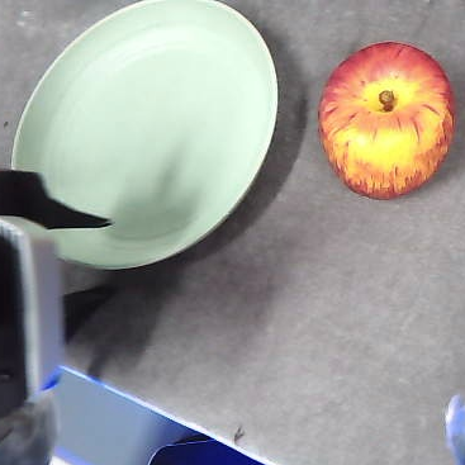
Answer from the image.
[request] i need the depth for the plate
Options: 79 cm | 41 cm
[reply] 41 cm
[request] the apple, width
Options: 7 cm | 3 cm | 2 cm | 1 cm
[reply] 7 cm
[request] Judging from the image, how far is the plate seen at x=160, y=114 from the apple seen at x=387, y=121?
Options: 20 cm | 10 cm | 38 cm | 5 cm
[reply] 20 cm
